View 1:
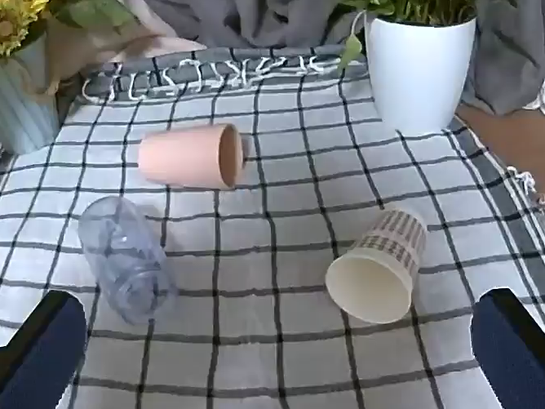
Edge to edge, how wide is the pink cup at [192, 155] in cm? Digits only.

6.7

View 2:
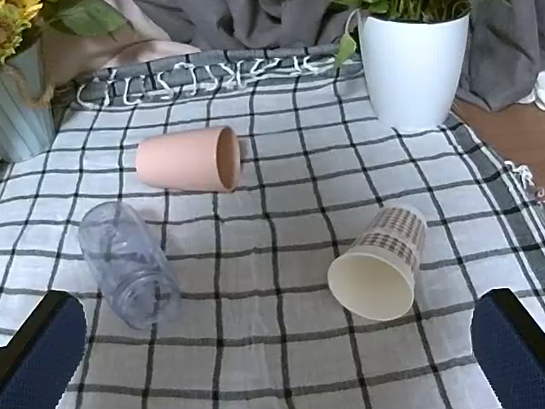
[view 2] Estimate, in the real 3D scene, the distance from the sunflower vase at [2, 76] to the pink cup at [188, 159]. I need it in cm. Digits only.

28.1

